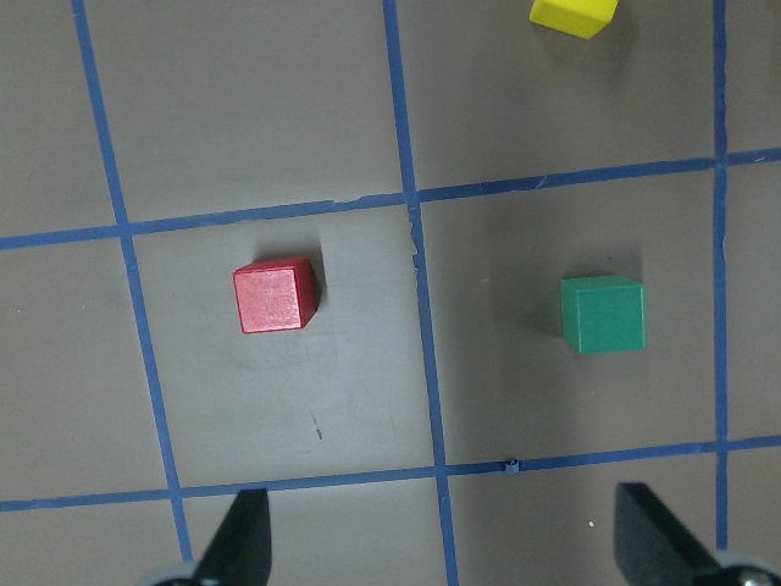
How far to the side of the end effector does the yellow cube at (581, 18) lie?
=> 5 inches to the right
If the jaws kept going straight ahead, would they pass within 2 inches of the red block? (Y/N)
=> N
Which way, and how far, should the hand shift sideways to be centered on the green cube at (603, 314)?
=> 6 inches to the right
Determine the axial distance between the fingertips and the red block.
=> 10 inches
How far away does the yellow cube at (581, 18) sit from the point where this was shot?
=> 15 inches
Camera distance of the green cube at (603, 314)?
=> 16 inches
